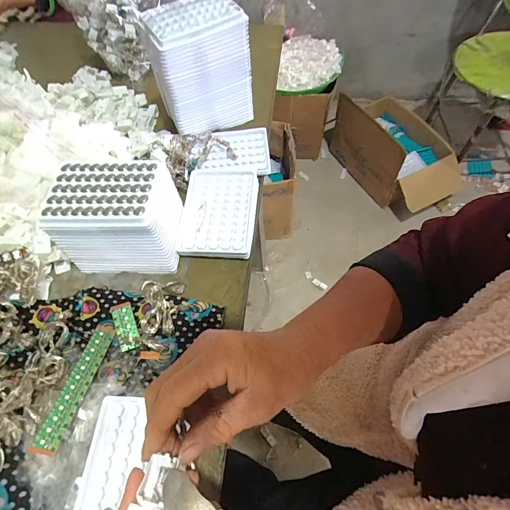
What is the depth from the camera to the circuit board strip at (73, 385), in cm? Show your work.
Opposite edges: (111, 324), (40, 453)
True size across the view: about 15.1 cm
Apparent size = sqrt((111 - 40)^2 + (453 - 324)^2) = 147 px
Focal length: about 330 px
Depth = focal length * true size / apparent size = 330 * 15.1 / 147 = 33.9 cm
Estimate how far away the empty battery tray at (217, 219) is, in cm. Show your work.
Opposite edges: (218, 169), (218, 257)
True size across the view: about 12.1 cm
Apparent size = 257 - 169 = 88 px
Depth = focal length * true size / apparent size = 330 * 12.1 / 88 = 45.4 cm
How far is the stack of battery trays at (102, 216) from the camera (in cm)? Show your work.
Opposite edges: (39, 217), (180, 216)
True size across the view: about 17.4 cm
Apparent size = sqrt((180 - 39)^2 + (217 - 216)^2) = 141 px
Depth = focal length * true size / apparent size = 330 * 17.4 / 141 = 40.7 cm
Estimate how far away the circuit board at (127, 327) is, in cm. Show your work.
Opposite edges: (119, 304), (132, 350)
True size across the view: about 5.4 cm
Apparent size = sqrt((132 - 119)^2 + (350 - 304)^2) = 48 px
Depth = focal length * true size / apparent size = 330 * 5.4 / 48 = 37.1 cm
